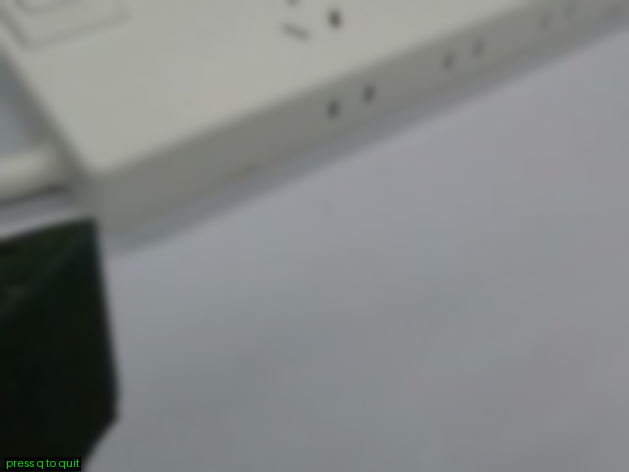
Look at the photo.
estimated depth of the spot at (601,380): 20.2 cm.
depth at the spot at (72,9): 22.7 cm.
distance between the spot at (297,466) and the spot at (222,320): 4.1 cm.
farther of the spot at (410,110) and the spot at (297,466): The spot at (410,110).
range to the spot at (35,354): 8.3 cm.
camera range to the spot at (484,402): 19.6 cm.
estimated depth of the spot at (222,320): 20.5 cm.
